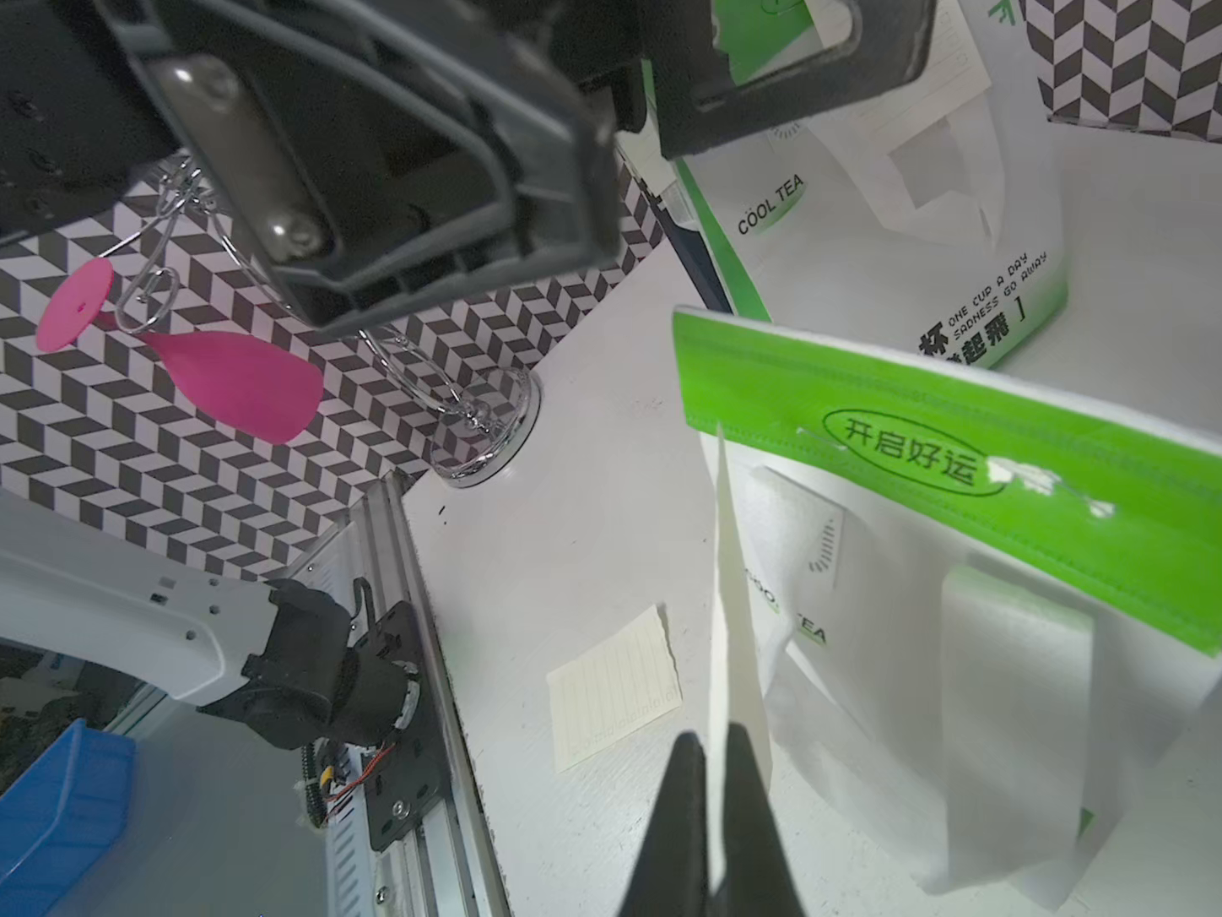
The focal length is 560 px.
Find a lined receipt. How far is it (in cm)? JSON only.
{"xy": [612, 690], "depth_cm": 39.7}
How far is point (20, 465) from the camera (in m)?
0.52
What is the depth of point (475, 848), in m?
0.39
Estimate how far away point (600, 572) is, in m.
0.46
